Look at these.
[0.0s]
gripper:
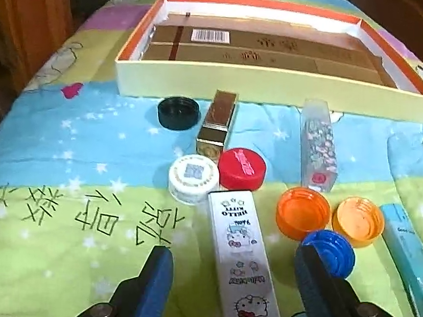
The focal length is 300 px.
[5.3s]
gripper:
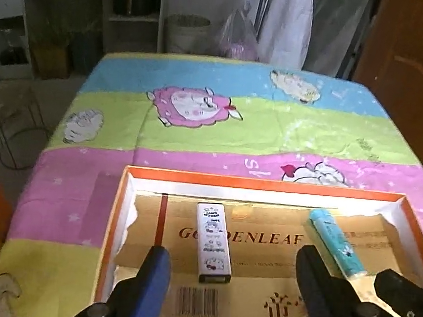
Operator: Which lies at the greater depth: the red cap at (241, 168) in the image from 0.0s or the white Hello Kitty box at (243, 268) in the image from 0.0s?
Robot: the red cap
